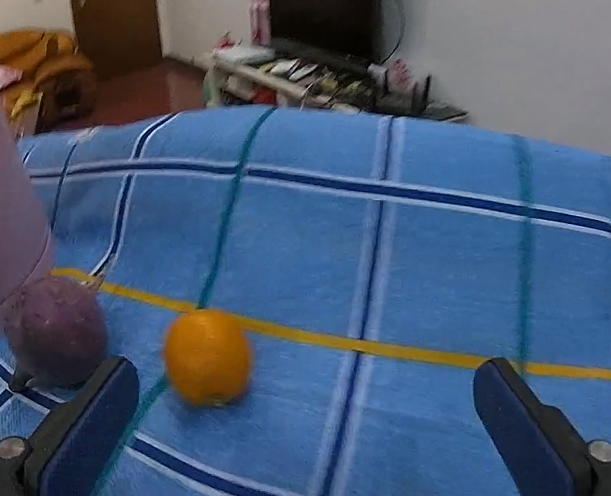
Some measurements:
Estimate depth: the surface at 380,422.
It's 0.15 m away.
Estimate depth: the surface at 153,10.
It's 3.53 m away.
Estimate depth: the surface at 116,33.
It's 3.44 m away.
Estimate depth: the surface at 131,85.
It's 3.45 m away.
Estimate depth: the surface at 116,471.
It's 0.13 m away.
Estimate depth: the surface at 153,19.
It's 3.58 m away.
